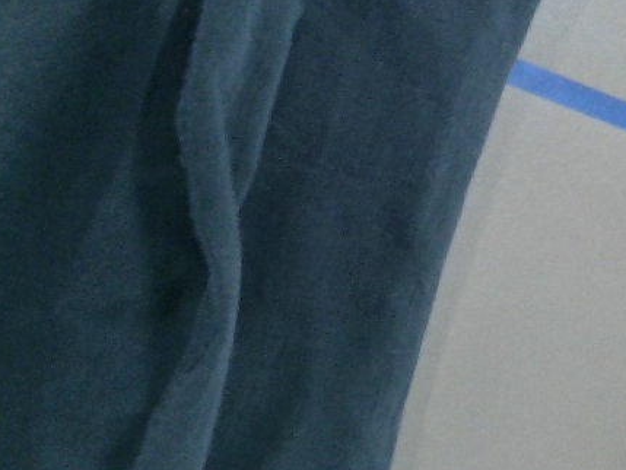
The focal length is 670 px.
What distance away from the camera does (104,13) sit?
0.626ft

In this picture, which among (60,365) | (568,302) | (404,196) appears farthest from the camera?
(568,302)

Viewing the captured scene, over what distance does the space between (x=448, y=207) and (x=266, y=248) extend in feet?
0.192

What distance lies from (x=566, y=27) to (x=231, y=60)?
126 mm

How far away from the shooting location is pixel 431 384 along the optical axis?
0.732 ft

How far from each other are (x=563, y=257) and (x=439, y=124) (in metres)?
0.070

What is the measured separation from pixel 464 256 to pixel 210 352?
94 mm

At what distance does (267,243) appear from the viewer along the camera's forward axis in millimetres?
201

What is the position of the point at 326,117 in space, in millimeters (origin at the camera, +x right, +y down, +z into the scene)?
(4, -36, 206)

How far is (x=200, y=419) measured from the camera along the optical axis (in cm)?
18.2

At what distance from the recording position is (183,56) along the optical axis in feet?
0.642

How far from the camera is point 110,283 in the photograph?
0.190 m

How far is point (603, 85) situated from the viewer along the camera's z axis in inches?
9.43

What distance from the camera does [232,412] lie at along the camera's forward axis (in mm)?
198

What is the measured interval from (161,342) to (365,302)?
62 millimetres

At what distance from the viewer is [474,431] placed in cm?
22.6

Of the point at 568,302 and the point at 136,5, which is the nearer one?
the point at 136,5

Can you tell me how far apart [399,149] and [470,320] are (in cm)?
6.4

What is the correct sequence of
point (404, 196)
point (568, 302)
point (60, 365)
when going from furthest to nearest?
point (568, 302), point (404, 196), point (60, 365)

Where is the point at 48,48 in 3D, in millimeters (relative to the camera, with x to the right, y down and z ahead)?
(-71, -50, 186)

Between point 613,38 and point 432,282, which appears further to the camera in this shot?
point 613,38

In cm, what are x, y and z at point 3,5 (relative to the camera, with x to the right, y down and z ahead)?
(-8.3, -6.2, 18.5)
